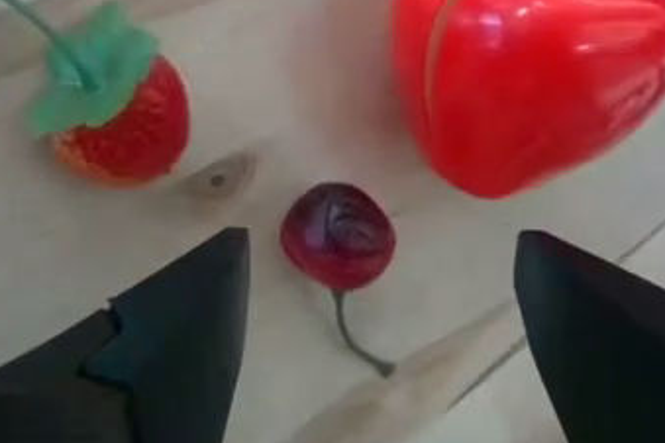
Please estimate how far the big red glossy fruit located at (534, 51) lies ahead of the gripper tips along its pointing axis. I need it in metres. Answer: about 0.017 metres
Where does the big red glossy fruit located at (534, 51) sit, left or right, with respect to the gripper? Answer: right
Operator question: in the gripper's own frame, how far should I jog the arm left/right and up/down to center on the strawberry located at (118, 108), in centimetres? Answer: left 4.7 centimetres / up 2.3 centimetres
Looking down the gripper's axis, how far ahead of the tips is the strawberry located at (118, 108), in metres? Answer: about 0.010 metres
